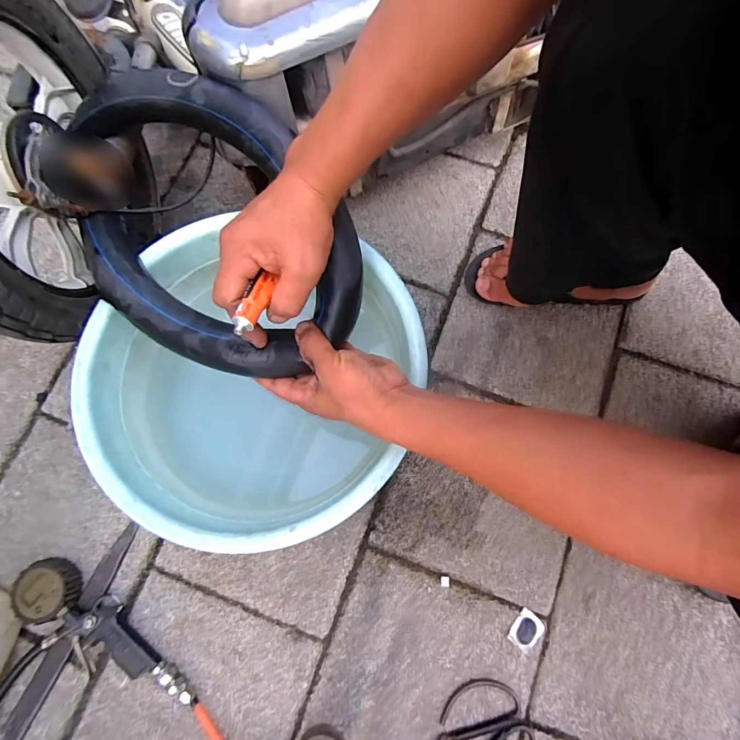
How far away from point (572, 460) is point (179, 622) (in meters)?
0.505

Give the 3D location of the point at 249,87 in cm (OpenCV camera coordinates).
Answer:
(-12.4, -29.0, 42.0)

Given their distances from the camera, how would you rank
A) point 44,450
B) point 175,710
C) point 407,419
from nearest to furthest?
point 407,419, point 175,710, point 44,450

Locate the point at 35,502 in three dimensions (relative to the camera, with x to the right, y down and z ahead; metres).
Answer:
(-0.448, 0.177, 0.547)

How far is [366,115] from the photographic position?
0.992ft

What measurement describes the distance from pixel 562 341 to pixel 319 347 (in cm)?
39.5

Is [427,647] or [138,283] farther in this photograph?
[427,647]

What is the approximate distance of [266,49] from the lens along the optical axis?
0.398 metres

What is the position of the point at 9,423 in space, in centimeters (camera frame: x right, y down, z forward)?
(-50.9, 7.6, 57.7)

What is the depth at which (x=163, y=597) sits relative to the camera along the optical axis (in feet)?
1.692

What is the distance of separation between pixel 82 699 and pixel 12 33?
2.399 ft

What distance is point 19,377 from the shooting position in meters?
0.592

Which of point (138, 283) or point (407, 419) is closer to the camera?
point (407, 419)

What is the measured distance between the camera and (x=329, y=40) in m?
0.412

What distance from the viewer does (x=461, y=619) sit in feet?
1.663

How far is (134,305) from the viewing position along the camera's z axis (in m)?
0.423

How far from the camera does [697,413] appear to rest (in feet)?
1.895

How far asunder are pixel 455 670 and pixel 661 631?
0.817 feet

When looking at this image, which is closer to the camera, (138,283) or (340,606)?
(138,283)

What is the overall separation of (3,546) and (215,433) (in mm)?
316

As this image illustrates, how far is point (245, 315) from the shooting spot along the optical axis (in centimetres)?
32.9

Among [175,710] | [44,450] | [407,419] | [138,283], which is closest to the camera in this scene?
[407,419]

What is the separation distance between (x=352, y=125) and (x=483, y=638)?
0.571 m
